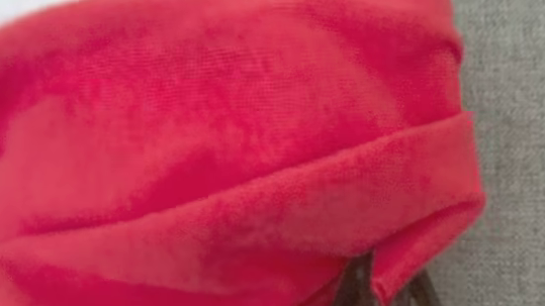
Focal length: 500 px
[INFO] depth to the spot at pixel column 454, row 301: 0.091 m.
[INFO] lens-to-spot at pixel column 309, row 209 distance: 0.073 m.
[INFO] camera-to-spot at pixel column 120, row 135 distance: 0.077 m.
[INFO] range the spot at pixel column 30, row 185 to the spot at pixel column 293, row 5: 0.047 m.
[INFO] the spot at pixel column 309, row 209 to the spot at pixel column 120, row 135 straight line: 0.028 m.
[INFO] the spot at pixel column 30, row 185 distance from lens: 0.084 m.
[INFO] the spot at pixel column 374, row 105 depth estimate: 0.072 m.
